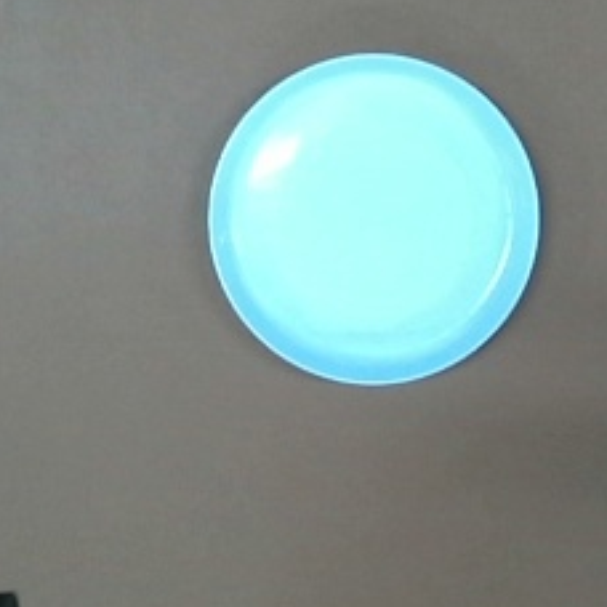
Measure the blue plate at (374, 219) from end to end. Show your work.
Physical size ~ 18.8 cm
Edge pixels: (208, 219), (539, 219)
Size in pixels = 539 - 208 = 331 px
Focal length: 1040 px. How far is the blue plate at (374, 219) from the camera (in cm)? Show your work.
Distance = focal length * physical size / size in pixels = 1040 * 18.8 / 331 = 59.1 cm
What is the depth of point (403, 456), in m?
0.608
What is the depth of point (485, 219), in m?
0.593
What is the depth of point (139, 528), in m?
0.610
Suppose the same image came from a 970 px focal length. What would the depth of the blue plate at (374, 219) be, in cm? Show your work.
Distance = focal length * physical size / size in pixels = 970 * 18.8 / 331 = 55.1 cm
